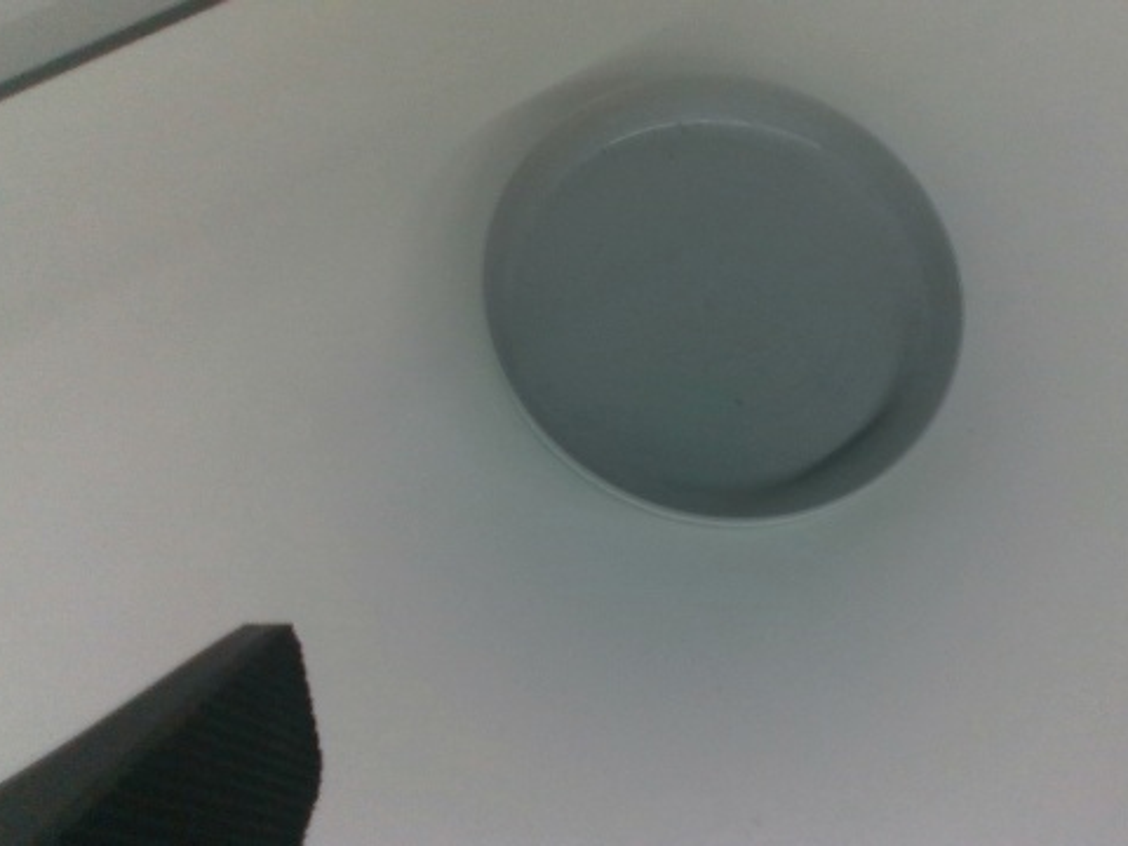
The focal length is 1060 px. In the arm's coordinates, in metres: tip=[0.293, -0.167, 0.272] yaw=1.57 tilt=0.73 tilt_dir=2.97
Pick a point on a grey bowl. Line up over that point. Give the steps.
Grey bowl: pixel (724, 304)
Spot straight below the gripper: (597, 762)
Gap right in the image ≈ 0.052 m
Gap up in the image ≈ 0.171 m
Image right, in the arm's axes = (cos(yaw), sin(yaw)) = (cos(1.57), sin(1.57)) = (0.001, 1.000)
Image up, in the arm's axes = (-sin(yaw), cos(yaw)) = (-1.000, 0.001)
Move = gap right · image right + gap up · image up = 0.052 · (0.001, 1.000) + 0.171 · (-1.000, 0.001) = (-0.171, 0.052) m
New position = tip + move = (0.293, -0.167) + (-0.171, 0.052) = (0.122, -0.115) m
Distance to move = √((-0.171)² + 0.052²) = 0.179 m
Lined up before the move (within 0.02 m)? 0.179 ≥ 0.02, so no
